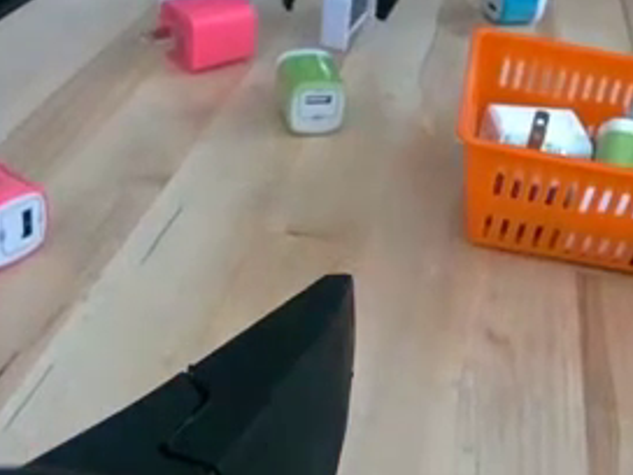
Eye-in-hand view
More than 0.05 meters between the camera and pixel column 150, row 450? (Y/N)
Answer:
Y
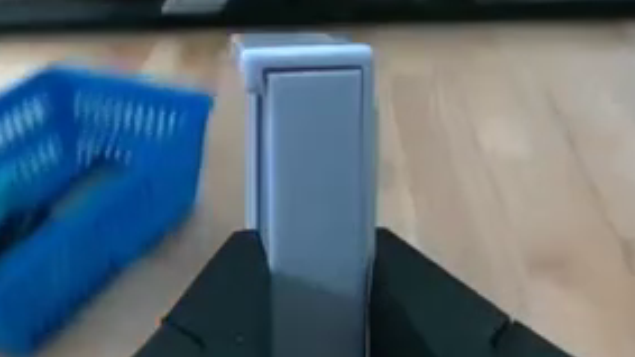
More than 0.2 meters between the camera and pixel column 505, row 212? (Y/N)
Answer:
Y
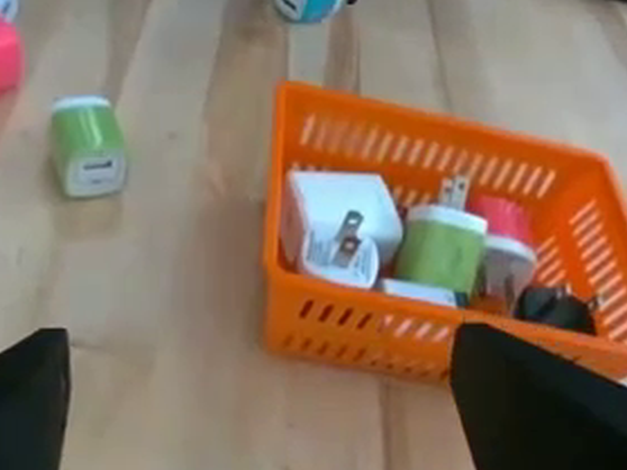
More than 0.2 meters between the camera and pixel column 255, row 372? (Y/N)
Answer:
Y
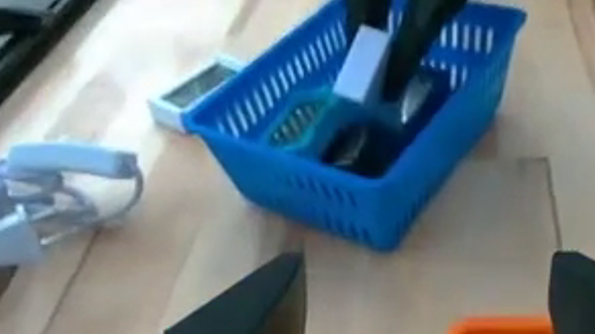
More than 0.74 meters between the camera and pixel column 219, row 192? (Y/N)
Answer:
N
